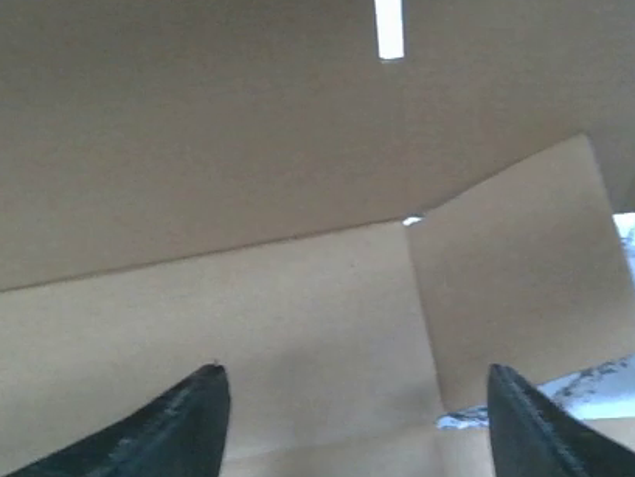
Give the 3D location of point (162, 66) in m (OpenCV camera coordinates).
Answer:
(-0.029, -0.033, 0.136)

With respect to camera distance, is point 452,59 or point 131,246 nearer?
point 452,59

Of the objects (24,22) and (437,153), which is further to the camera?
(437,153)

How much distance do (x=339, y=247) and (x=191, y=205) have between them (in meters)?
0.045

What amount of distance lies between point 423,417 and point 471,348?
22 millimetres

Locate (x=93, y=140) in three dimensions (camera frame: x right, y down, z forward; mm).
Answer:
(-47, -21, 152)

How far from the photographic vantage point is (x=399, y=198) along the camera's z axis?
185mm

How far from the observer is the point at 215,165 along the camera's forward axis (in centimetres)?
16.5

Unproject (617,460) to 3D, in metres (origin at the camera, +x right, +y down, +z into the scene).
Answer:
(0.041, 0.030, 0.086)

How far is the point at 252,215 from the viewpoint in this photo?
0.185 meters

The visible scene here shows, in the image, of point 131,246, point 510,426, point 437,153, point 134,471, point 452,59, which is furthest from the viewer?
point 131,246

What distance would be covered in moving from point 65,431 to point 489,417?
11.2 centimetres

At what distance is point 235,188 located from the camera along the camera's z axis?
0.570 ft

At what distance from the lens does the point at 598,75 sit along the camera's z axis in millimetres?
145

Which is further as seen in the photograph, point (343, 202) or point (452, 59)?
point (343, 202)

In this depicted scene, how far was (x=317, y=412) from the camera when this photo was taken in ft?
0.575

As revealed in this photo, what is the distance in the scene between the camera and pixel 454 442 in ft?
0.546

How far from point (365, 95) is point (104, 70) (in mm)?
52

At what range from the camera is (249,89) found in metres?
0.144

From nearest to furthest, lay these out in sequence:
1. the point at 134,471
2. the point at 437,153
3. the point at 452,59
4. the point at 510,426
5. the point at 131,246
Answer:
the point at 134,471 → the point at 510,426 → the point at 452,59 → the point at 437,153 → the point at 131,246

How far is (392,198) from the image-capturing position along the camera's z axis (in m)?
0.185

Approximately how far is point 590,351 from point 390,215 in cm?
6.7

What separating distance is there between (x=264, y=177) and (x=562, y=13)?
79 millimetres
